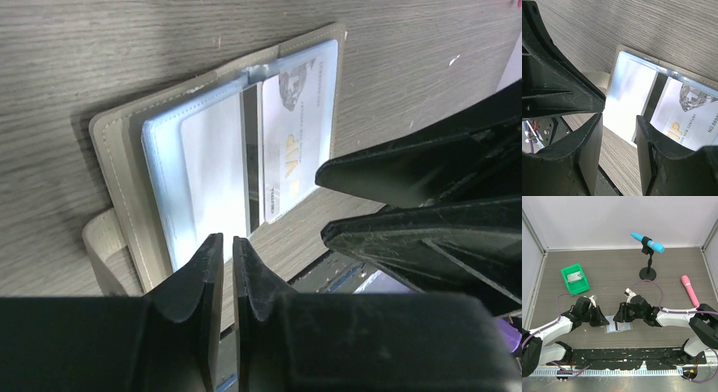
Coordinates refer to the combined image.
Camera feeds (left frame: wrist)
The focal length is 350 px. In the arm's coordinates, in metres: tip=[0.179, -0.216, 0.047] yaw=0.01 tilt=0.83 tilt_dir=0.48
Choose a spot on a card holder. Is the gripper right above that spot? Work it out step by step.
Card holder: at (119, 163)
Spot straight below the gripper: (186, 216)
Error right in the picture ≈ -0.025 m
Error up in the picture ≈ 0.033 m
Picture right, in the arm's axes = (cos(yaw), sin(yaw)) = (cos(0.01), sin(0.01)) = (1.000, 0.010)
Picture up, in the arm's axes = (-sin(yaw), cos(yaw)) = (-0.010, 1.000)
Move = error right · picture right + error up · picture up = -0.025 · (1.000, 0.010) + 0.033 · (-0.010, 1.000) = (-0.025, 0.033) m
New position = tip + move = (0.179, -0.216) + (-0.025, 0.033) = (0.154, -0.183) m
Length of the move = √((-0.025)² + 0.033²) = 0.041 m
Lined up (within 0.02 m)? 0.041 ≥ 0.02, so no
